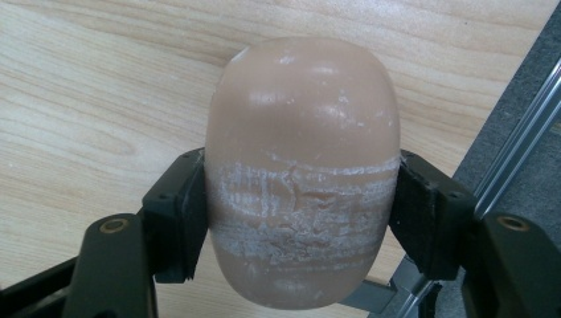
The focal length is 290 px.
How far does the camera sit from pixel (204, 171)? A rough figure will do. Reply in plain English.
9 cm, roughly.
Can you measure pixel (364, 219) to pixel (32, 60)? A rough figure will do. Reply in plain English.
approx 14 cm
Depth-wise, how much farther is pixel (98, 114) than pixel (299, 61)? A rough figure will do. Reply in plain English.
Just about 6 cm.
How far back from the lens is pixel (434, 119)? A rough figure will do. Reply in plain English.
The depth is 13 cm.
